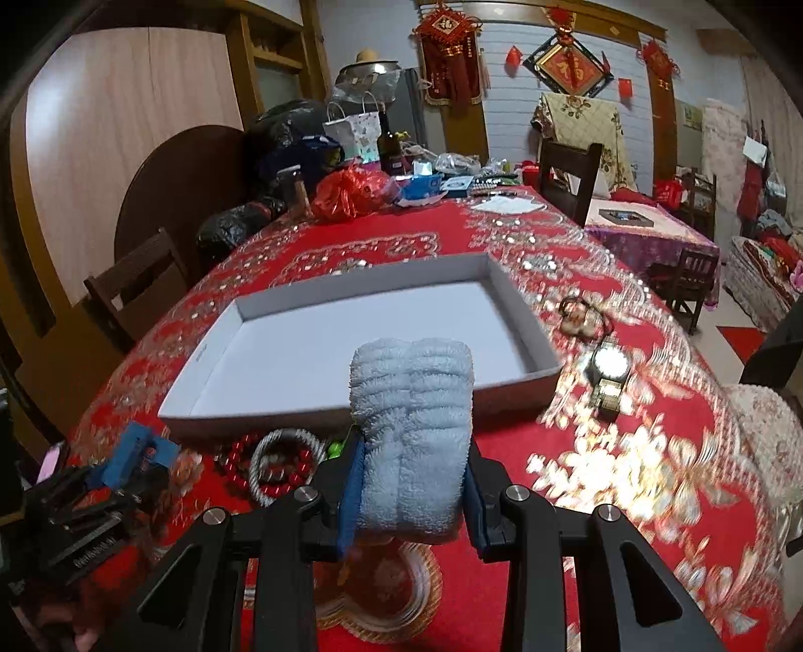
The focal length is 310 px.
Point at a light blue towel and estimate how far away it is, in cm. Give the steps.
Position in the image: (411, 392)
Edges: (365, 440), (470, 440)
Size in the image = 470 - 365 = 105 px
Physical size ≈ 3.6 cm
Depth = focal length * physical size / size in the image = 310 * 3.6 / 105 = 10.6 cm
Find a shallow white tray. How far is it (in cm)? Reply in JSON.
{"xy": [271, 363], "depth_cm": 30.1}
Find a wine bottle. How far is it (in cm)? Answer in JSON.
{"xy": [389, 146], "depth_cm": 85.1}
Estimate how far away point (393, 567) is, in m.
0.142
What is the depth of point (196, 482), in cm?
19.8
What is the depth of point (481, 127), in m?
2.057
